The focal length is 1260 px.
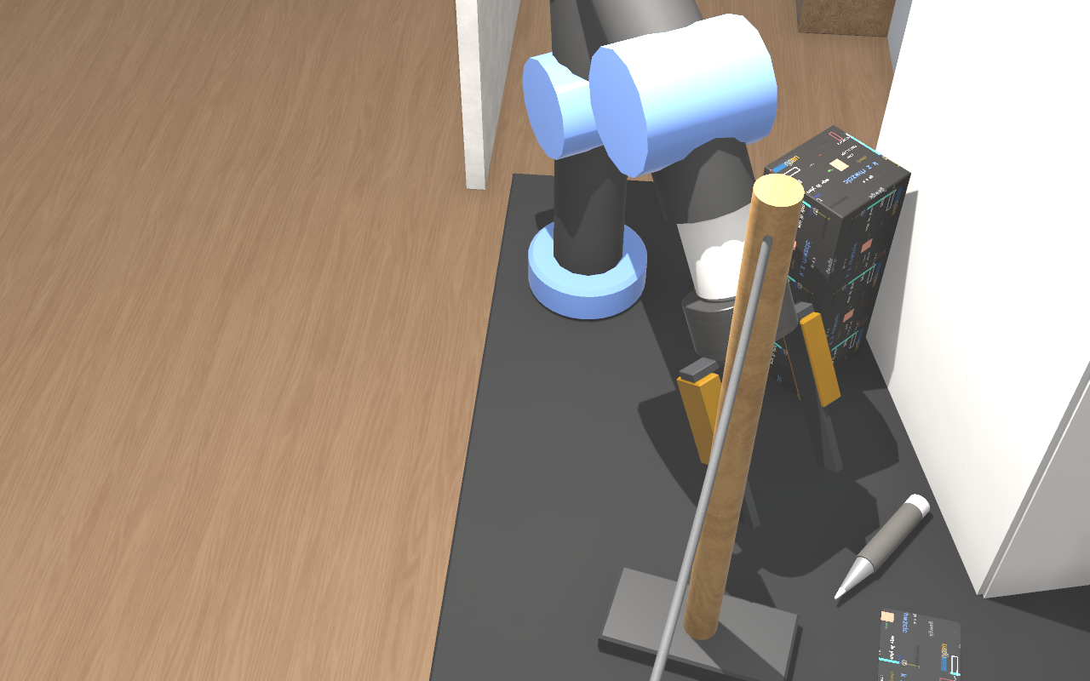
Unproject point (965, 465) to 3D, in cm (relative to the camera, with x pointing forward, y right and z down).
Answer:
(88.8, 29.6, 8.8)

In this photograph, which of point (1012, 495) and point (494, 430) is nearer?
point (1012, 495)

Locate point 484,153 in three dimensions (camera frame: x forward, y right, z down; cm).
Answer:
(210.7, -10.0, -31.3)

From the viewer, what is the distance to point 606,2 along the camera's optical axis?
76.7cm

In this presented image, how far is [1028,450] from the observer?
2.598 feet

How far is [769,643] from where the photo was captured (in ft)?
2.785

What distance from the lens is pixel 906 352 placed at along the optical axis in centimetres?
97.4

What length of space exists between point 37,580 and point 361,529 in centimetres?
41.8

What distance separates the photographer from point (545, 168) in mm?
2191

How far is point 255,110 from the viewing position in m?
2.302

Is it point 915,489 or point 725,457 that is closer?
point 725,457

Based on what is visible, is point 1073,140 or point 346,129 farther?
point 346,129

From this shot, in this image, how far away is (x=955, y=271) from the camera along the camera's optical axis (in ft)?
2.860

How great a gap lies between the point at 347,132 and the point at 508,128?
0.290m

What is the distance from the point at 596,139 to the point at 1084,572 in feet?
1.528

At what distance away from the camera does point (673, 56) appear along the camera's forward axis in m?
0.710

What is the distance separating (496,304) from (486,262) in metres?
0.952
